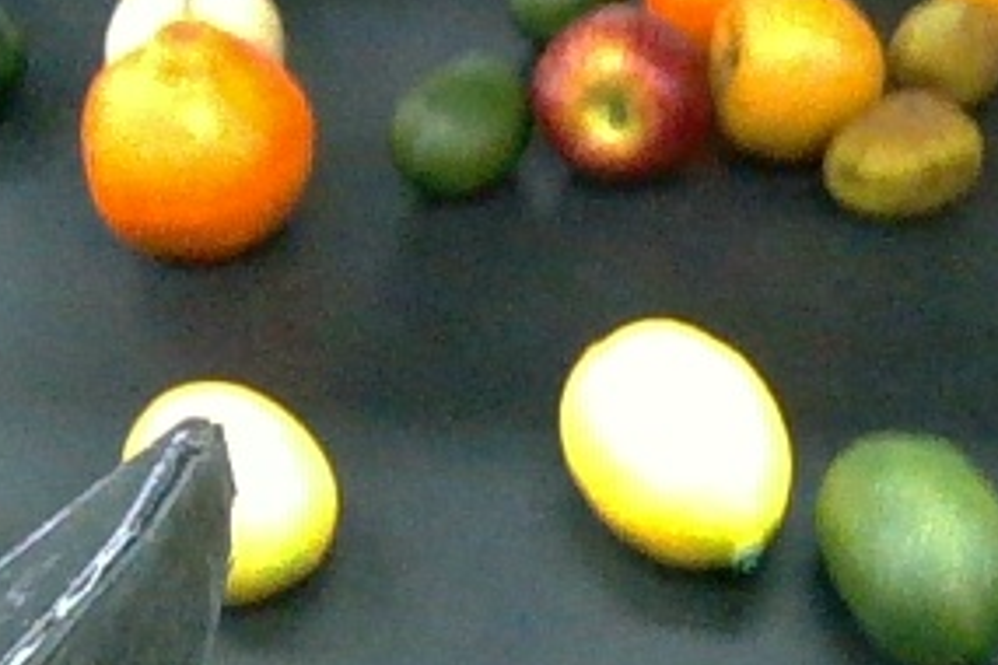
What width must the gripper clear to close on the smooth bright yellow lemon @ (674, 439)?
About 0.077 m

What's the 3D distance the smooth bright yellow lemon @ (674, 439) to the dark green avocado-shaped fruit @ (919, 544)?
About 0.083 m

